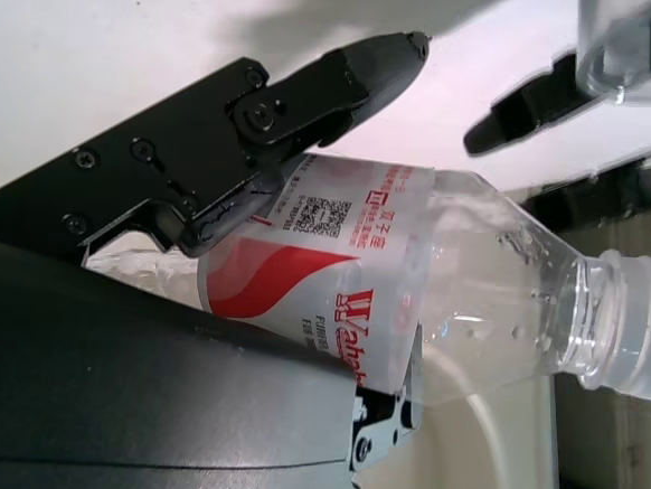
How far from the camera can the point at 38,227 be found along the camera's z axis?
0.068 meters

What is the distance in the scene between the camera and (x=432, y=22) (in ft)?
0.776

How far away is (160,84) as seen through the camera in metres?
0.293

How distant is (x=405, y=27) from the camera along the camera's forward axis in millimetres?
241
